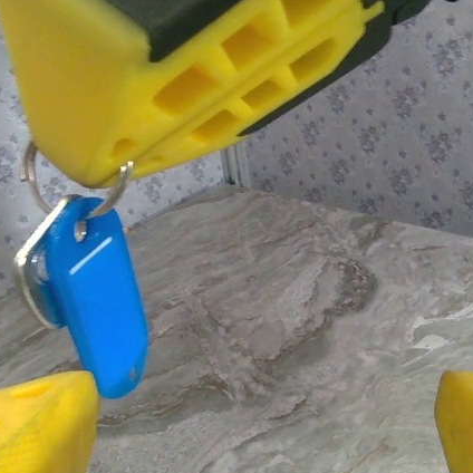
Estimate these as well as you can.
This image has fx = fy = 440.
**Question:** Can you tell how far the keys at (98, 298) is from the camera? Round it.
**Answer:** 8 cm

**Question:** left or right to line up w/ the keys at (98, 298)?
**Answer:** left

